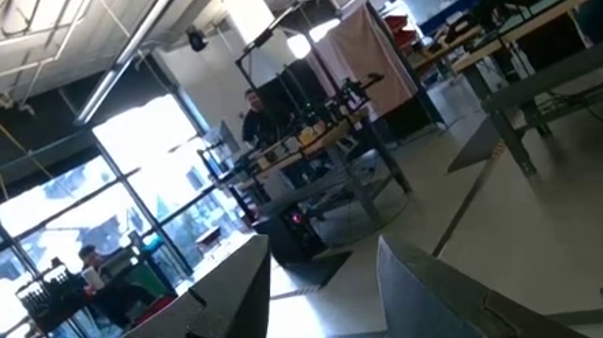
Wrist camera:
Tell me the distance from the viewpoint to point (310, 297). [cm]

312 centimetres

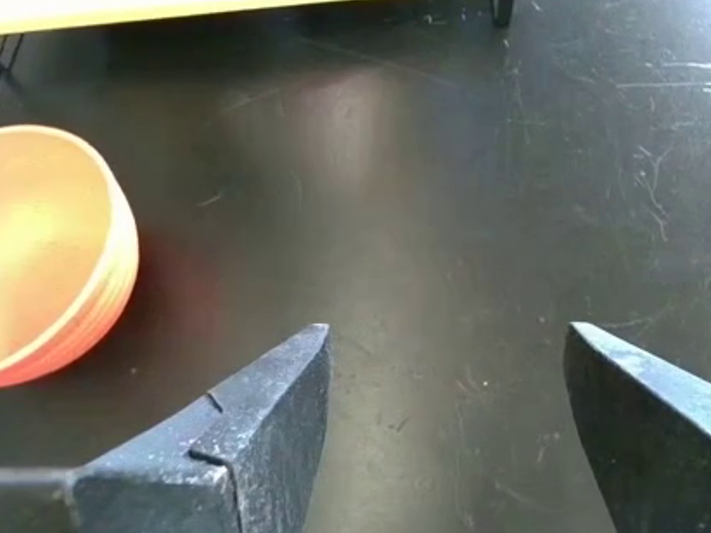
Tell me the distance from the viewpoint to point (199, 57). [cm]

45 centimetres

